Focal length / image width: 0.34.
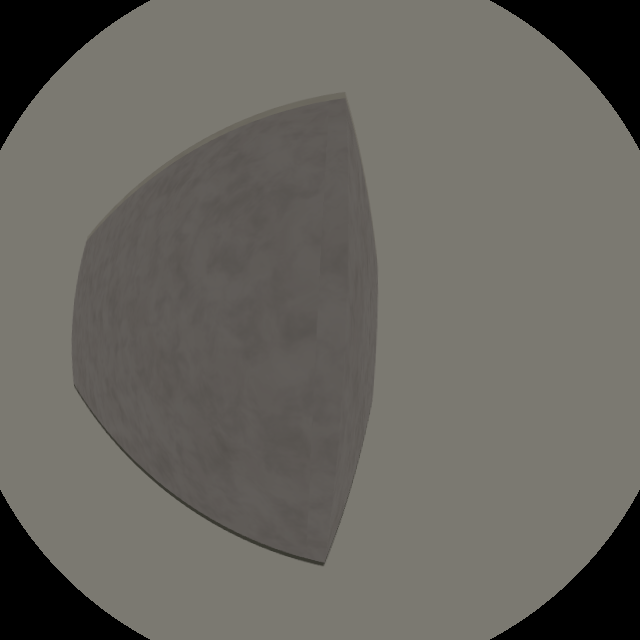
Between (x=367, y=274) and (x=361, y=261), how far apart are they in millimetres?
431

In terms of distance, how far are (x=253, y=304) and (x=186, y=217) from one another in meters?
0.793

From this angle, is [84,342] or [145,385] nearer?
[145,385]

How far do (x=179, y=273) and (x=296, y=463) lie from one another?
3.549 ft

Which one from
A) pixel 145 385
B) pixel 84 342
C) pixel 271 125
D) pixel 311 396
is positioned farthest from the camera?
pixel 84 342

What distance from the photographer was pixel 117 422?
3.978ft

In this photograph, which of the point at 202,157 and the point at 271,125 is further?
the point at 202,157

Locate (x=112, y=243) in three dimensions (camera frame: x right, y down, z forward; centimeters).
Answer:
(-221.0, -81.5, 146.9)

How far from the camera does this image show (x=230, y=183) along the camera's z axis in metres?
0.948

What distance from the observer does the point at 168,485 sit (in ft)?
3.166

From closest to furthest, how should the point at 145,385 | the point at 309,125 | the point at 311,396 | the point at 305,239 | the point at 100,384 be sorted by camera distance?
the point at 311,396 → the point at 305,239 → the point at 309,125 → the point at 145,385 → the point at 100,384

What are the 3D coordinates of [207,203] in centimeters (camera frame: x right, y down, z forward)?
(-62.7, -64.9, 98.4)

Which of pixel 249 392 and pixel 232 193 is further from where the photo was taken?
pixel 232 193

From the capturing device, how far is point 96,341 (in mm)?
1424

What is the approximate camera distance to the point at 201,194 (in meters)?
1.015

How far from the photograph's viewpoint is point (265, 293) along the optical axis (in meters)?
0.814

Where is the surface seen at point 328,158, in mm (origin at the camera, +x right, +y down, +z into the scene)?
(38, -724, 793)

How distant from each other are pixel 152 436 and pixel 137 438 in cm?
32.0

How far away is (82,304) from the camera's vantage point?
1.769 meters

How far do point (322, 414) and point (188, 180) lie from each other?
5.323 feet

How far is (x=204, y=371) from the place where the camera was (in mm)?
880

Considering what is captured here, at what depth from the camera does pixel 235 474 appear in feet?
2.627

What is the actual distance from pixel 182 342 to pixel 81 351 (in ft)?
9.023
